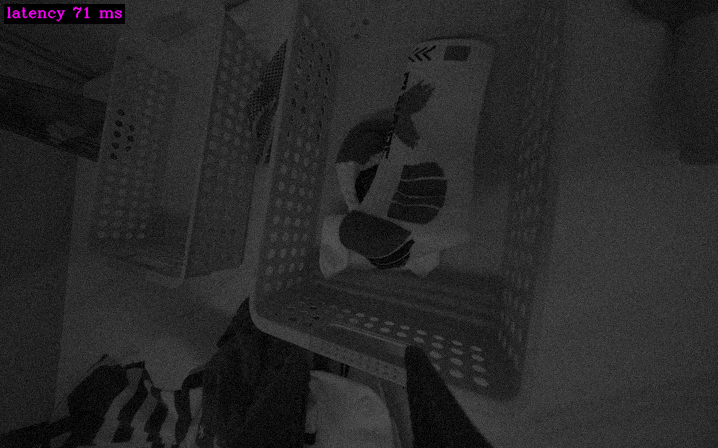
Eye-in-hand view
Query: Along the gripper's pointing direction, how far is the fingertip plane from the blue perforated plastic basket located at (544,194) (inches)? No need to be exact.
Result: 3
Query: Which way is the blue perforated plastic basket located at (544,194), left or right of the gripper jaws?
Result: right
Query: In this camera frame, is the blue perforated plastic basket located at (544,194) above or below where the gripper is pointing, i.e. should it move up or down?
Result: up
